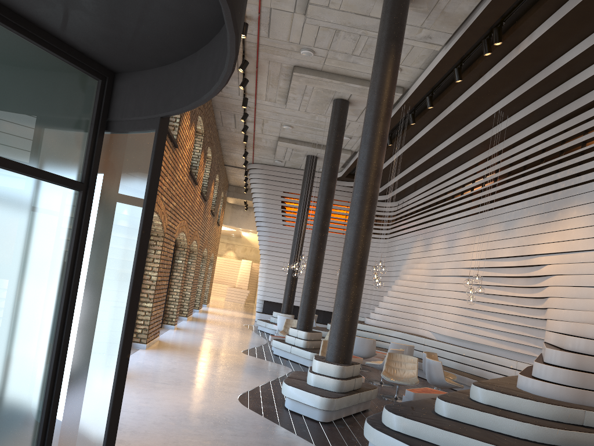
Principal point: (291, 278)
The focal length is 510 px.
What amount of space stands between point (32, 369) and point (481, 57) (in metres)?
8.68

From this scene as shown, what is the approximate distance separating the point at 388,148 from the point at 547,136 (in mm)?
5771

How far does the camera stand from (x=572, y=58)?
7428 millimetres

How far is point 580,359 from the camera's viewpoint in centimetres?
569

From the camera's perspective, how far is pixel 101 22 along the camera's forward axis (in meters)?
2.35

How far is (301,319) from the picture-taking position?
11516 mm

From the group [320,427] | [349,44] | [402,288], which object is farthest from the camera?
[402,288]

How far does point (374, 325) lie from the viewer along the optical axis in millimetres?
14690

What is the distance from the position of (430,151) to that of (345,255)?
7.62 meters

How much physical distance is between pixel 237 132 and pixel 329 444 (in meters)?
12.5

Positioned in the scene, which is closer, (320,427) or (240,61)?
(320,427)

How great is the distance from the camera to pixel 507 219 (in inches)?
396

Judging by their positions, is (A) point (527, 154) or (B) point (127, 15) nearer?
(B) point (127, 15)

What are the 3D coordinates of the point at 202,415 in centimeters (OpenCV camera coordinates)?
(-103, 160, 599)

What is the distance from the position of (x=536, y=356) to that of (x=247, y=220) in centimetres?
2453

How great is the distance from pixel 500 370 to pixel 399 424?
20.6ft

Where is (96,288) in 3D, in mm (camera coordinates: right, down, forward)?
(-1124, 61, 2948)

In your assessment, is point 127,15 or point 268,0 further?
point 268,0

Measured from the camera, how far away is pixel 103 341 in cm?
287

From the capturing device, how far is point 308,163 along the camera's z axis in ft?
55.5

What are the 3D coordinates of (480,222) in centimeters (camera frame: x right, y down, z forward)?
(416, -123, 1127)

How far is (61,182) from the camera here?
2.77 m

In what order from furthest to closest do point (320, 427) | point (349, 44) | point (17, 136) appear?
point (349, 44) > point (320, 427) > point (17, 136)
